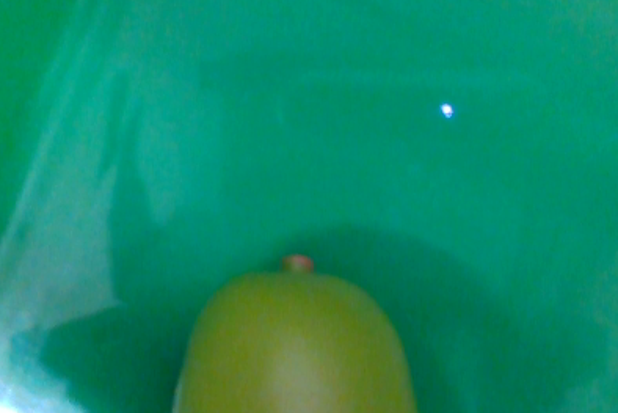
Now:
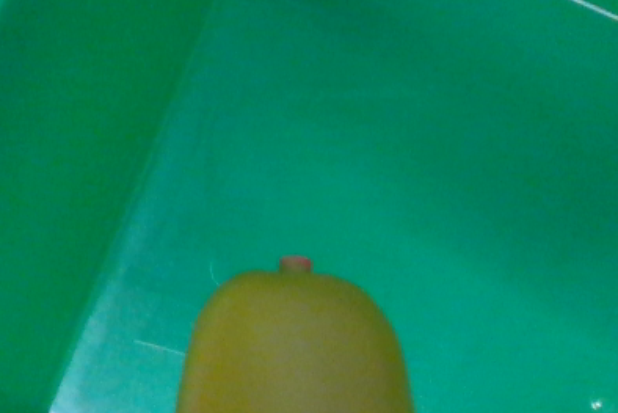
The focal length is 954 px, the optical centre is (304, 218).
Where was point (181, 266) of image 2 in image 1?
[135, 255]
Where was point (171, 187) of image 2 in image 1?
[116, 93]
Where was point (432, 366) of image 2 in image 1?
out of view
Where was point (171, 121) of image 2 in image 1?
out of view
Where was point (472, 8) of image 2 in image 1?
out of view
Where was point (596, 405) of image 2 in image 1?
out of view
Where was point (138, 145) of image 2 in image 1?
out of view
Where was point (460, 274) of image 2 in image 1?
out of view
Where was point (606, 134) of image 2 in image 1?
out of view
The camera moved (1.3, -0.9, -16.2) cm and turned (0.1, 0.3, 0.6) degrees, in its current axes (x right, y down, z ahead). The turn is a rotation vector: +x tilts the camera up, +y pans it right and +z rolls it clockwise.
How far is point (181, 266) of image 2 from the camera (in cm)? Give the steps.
Same point in image 1: (135, 255)
Lens distortion: small
Without the rotation = (135, 255) rotated by (-0.1, -0.3, -0.6) degrees = (130, 258)
Shift in x = 130 − 181 = -51 px
Pixels from centre = 130 − 304 = -174 px
Depth = (focal length × move right − pixels from centre × move ahead) / shift = (954 × 1.3 − (-174) × (-16.2)) / (-51) = (1240.2 − 2818.8) / (-51) = -1578.6 / (-51) = 31.0 cm
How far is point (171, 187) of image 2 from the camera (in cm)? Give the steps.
Same point in image 1: (116, 93)
Lens distortion: small
Without the rotation = (116, 93) rotated by (-0.1, -0.3, -0.6) degrees = (110, 97)
Shift in y = 97 − 187 = -90 px
Pixels from centre = 97 − 218 = -121 px
Depth = (focal length × move down − pixels from centre × move ahead) / shift = (954 × (-0.9) − (-121) × (-16.2)) / (-90) = (-858.6 − 1960.2) / (-90) = -2818.8 / (-90) = 31.3 cm
